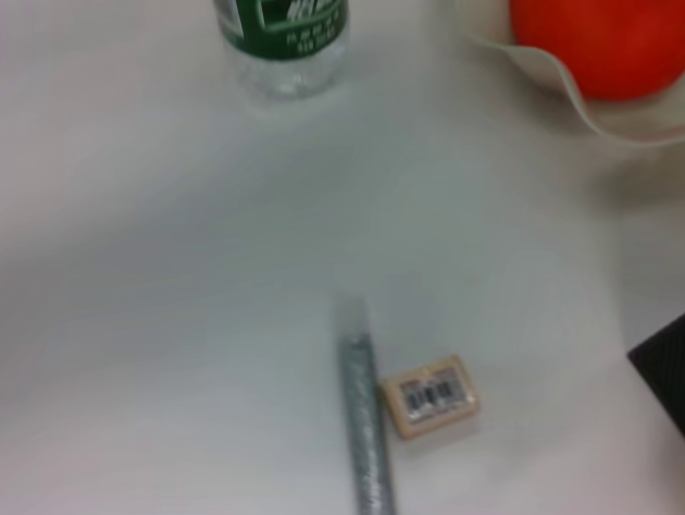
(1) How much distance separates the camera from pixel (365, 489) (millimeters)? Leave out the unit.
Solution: 236
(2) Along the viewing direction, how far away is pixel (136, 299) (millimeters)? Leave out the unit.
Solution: 276
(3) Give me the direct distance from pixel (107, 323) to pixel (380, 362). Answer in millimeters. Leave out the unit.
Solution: 112
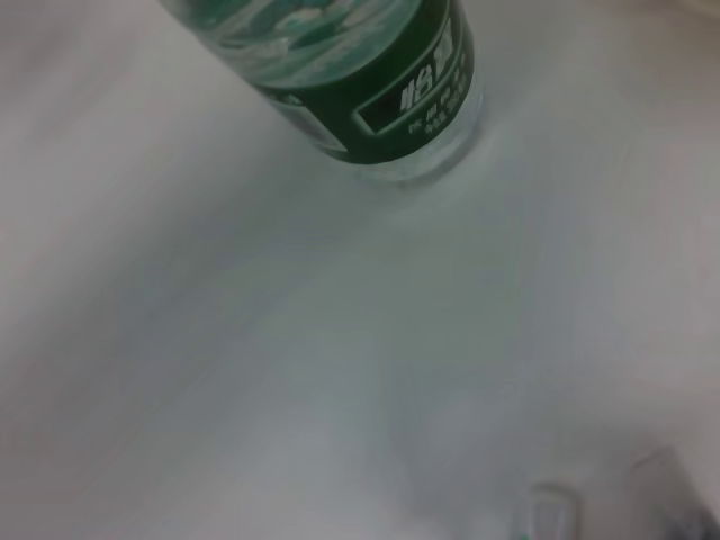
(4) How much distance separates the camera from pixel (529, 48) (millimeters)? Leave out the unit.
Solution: 226
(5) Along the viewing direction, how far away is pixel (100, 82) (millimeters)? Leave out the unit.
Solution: 280
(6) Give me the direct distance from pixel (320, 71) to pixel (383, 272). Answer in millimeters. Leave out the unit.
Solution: 89
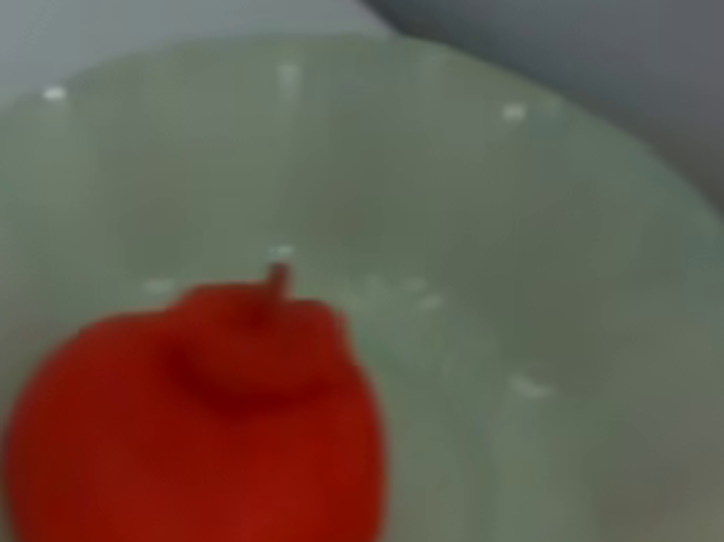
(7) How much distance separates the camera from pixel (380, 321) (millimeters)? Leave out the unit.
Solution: 447
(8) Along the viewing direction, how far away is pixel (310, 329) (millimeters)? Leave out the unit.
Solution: 355
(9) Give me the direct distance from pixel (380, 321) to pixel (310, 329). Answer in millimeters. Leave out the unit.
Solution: 94
